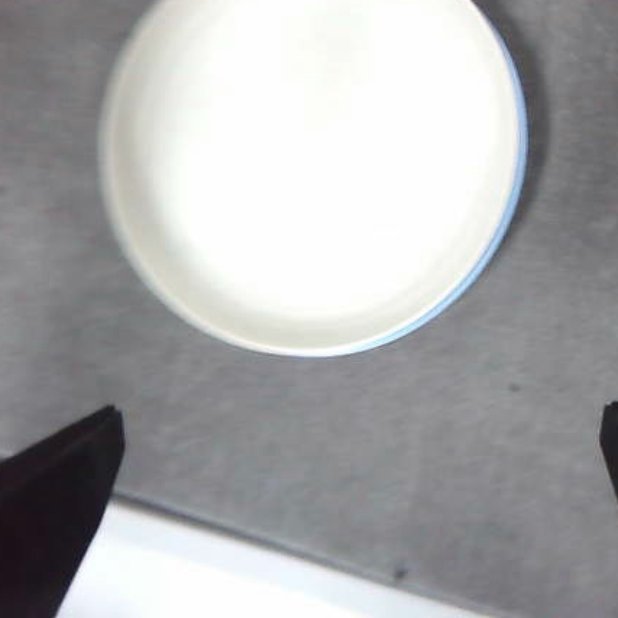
In the camera picture, the jaws need to travel toward the white plate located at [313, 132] by going up.
